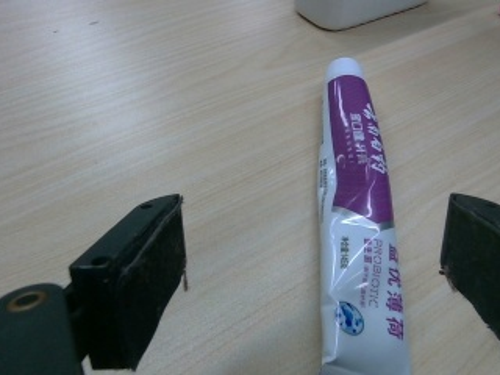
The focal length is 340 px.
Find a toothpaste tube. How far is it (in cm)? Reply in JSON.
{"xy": [364, 338], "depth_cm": 12.2}
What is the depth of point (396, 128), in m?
0.228
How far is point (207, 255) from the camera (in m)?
0.166
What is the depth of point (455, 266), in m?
0.093
